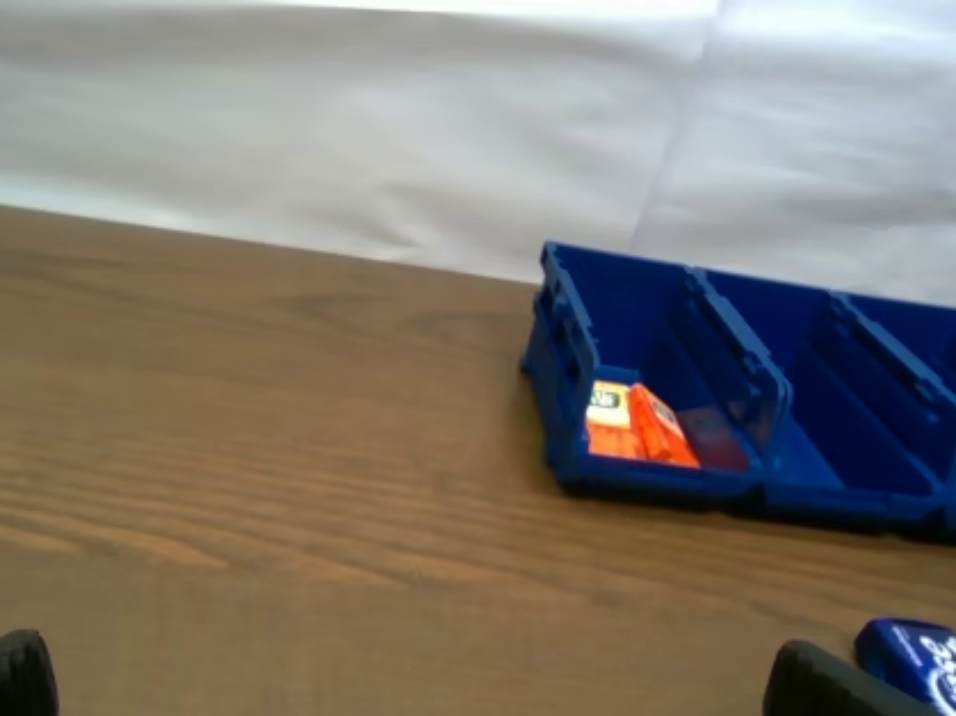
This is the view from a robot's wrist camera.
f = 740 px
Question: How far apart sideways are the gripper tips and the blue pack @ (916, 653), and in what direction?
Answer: 0.205 m right

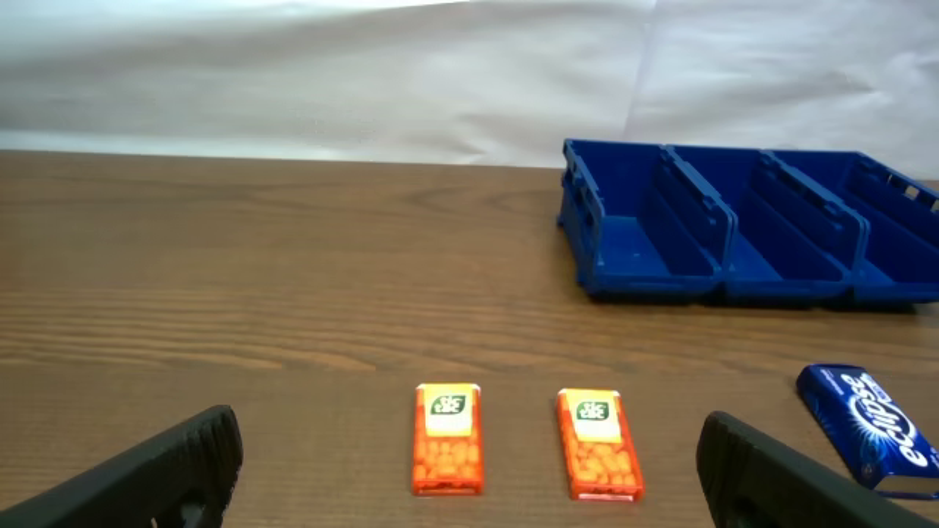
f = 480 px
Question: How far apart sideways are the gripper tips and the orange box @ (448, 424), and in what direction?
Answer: 0.015 m left

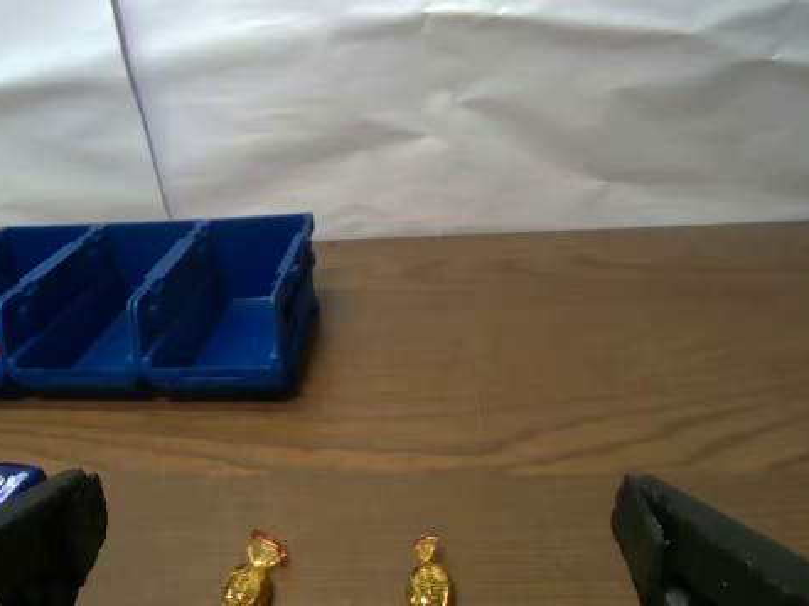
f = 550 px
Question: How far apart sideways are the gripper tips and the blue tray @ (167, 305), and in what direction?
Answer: 0.147 m left

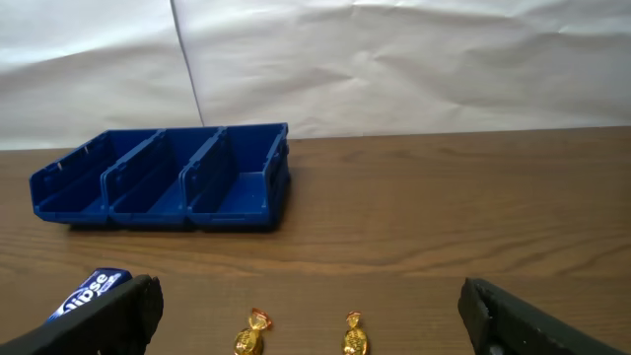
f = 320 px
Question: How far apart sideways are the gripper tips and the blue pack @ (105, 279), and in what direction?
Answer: 0.203 m left

